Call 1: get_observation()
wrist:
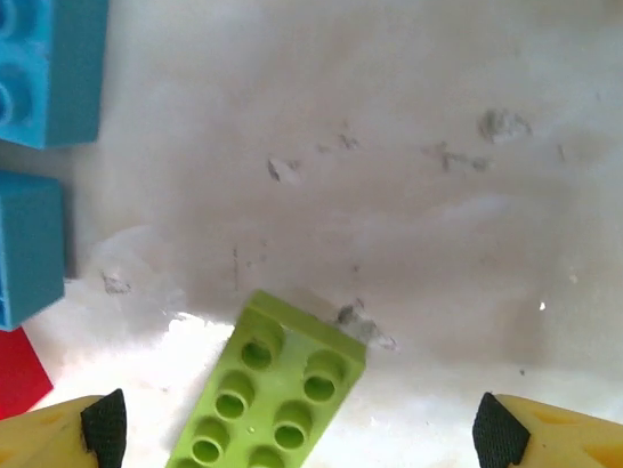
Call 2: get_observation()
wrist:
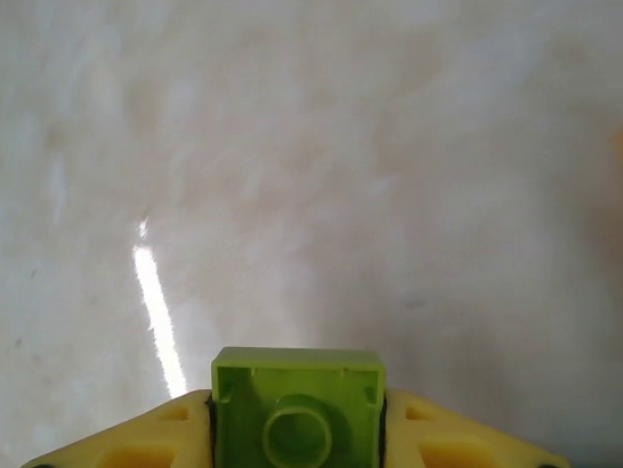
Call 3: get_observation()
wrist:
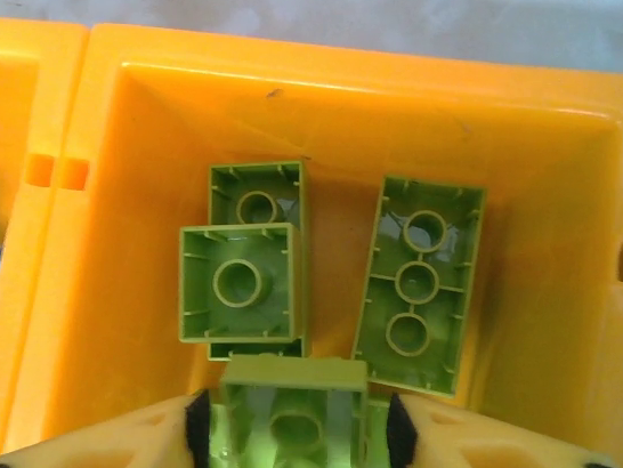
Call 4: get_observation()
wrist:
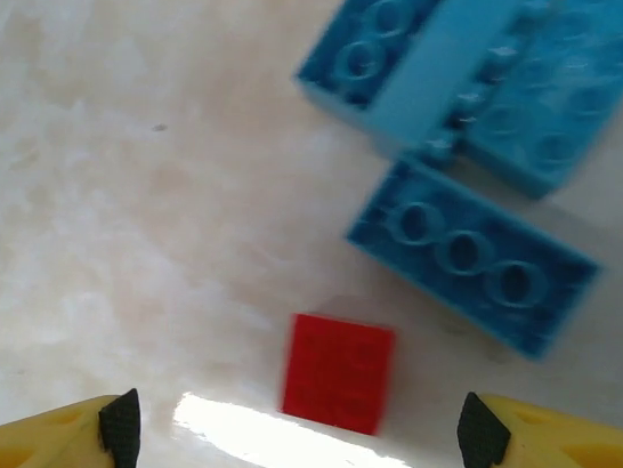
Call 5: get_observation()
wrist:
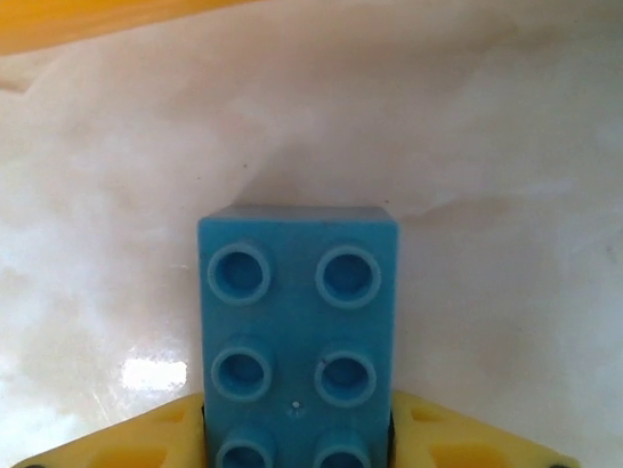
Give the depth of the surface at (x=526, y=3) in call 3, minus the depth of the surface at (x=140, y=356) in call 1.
0.044 metres
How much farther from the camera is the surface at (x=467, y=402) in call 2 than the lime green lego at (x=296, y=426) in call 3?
0.059 metres
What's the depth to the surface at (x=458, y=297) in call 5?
0.089 metres
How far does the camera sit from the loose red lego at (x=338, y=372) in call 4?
0.136 metres
